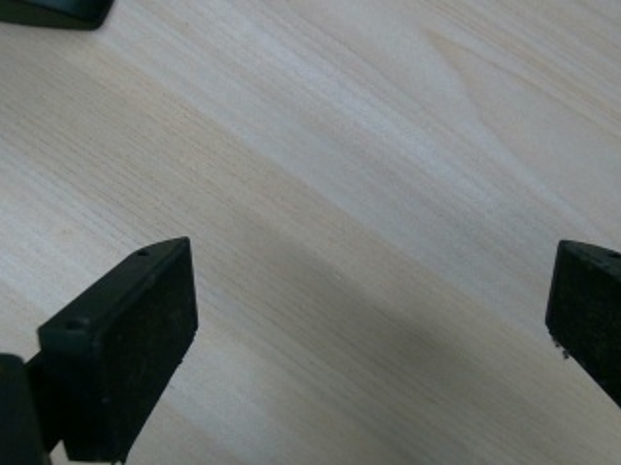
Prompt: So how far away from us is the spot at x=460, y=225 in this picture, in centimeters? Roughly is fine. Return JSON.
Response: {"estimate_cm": 14}

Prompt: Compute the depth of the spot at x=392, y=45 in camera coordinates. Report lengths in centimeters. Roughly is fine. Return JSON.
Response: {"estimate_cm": 15}

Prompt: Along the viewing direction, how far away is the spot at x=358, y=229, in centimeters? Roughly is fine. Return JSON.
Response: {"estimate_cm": 14}

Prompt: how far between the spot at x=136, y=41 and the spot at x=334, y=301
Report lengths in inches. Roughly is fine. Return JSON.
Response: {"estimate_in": 4}

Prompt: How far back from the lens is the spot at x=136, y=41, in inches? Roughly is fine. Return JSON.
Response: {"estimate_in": 6}

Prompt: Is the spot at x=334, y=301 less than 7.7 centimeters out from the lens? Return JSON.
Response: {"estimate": false}

